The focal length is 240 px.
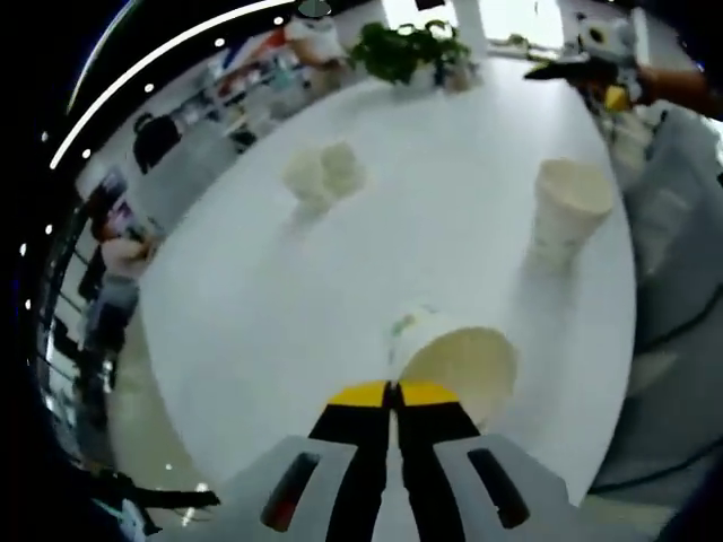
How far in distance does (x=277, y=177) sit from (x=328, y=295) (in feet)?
1.306

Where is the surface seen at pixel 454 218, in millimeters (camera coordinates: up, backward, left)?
(73, -282, -84)

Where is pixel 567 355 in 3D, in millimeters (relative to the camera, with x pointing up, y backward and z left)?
(-69, -164, -164)

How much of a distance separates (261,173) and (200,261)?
0.993ft

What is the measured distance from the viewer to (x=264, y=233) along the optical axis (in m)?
0.379

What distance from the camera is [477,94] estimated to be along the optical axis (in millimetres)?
548

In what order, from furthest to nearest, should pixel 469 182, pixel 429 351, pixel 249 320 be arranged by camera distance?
pixel 469 182, pixel 249 320, pixel 429 351

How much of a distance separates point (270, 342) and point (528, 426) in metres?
0.281

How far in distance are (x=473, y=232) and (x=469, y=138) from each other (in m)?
0.253

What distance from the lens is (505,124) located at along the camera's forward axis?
398 millimetres

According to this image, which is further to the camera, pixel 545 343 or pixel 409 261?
pixel 409 261

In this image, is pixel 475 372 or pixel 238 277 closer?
pixel 475 372

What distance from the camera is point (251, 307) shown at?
294 millimetres

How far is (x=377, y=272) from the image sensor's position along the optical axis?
268 millimetres

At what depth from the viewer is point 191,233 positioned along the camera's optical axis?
20.73 inches

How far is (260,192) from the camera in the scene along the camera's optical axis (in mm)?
486

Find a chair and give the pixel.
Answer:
[156,138]

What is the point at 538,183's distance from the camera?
6.29 inches
